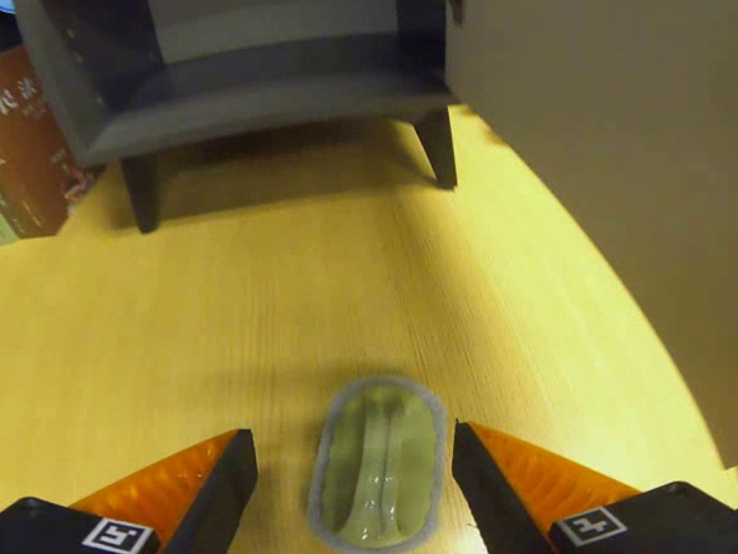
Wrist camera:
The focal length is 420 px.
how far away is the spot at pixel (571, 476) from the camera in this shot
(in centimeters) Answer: 10
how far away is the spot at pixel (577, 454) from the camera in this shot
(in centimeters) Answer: 20
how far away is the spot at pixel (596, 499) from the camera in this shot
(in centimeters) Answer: 8
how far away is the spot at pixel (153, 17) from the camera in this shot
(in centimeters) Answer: 36
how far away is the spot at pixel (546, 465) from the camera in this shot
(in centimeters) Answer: 10
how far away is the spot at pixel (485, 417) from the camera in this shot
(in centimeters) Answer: 22
